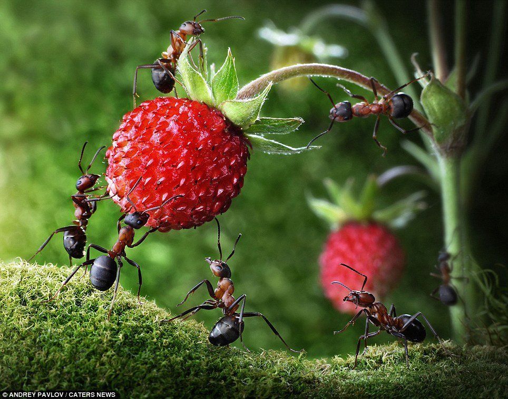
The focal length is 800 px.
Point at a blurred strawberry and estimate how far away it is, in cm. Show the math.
Position in the image: (362, 240)
Edges: (351, 313), (371, 176)
Apparent size = sqrt((371 - 351)**2 + (313 - 176)**2) = 138 px
Real size ~ 1.6 cm
Distance from the camera = focal length * real size / apparent size = 800 * 1.6 / 138 = 9.3 cm
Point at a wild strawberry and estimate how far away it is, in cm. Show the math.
Position in the image: (191, 148)
Edges: (117, 202), (269, 90)
Apparent size = sqrt((269 - 117)**2 + (202 - 90)**2) = 189 px
Real size ~ 1.5 cm
Distance from the camera = focal length * real size / apparent size = 800 * 1.5 / 189 = 6.3 cm
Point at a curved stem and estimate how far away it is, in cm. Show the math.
Position in the image: (326, 73)
Edges: (244, 86), (429, 123)
Apparent size = sqrt((429 - 244)**2 + (123 - 86)**2) = 189 px
Real size ~ 1.5 cm
Distance from the camera = focal length * real size / apparent size = 800 * 1.5 / 189 = 6.3 cm
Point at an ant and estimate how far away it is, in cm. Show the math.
Position in the image: (118, 252)
Edges: (47, 301), (175, 195)
Apparent size = sqrt((175 - 47)**2 + (301 - 195)**2) = 166 px
Real size ~ 1.3 cm
Distance from the camera = focal length * real size / apparent size = 800 * 1.3 / 166 = 6.3 cm
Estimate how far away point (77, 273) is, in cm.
6.1
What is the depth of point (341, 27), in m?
0.126
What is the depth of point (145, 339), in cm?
5.6
